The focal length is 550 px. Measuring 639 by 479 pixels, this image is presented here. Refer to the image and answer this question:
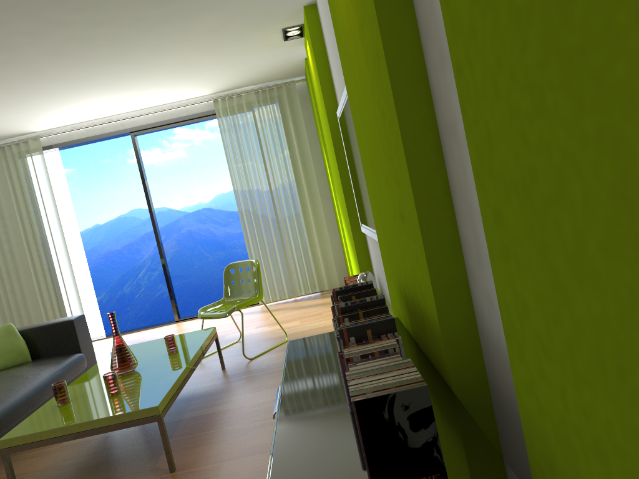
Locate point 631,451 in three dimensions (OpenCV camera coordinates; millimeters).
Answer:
(331, 225, 587)

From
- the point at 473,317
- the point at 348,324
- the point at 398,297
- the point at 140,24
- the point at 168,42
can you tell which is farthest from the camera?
the point at 168,42

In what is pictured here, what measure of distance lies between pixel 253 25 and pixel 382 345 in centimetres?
369

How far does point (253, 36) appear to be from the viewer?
4748mm

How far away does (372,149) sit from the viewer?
6.94 ft

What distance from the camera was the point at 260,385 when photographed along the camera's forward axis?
3.80 m

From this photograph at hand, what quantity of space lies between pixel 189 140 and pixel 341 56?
11.0 m

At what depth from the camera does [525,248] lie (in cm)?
76

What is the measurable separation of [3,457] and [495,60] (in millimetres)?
2980

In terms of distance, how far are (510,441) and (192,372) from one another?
2402mm

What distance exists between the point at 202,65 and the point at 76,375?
9.85 feet

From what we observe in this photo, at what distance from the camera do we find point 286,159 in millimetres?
6727

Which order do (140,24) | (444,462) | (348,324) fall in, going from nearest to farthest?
(444,462)
(348,324)
(140,24)

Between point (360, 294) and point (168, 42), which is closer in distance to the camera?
point (360, 294)

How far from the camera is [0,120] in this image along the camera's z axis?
225 inches

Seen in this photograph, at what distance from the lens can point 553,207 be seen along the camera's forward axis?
0.65m

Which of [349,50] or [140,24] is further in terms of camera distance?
[140,24]

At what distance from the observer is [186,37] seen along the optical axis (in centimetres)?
441

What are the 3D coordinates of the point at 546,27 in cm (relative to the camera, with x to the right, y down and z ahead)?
(23, -22, 57)

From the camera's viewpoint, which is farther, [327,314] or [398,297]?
[327,314]

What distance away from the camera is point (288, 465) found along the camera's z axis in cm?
130

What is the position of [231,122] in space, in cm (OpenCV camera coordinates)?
(-106, -141, 665)

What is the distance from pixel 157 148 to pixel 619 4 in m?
13.1
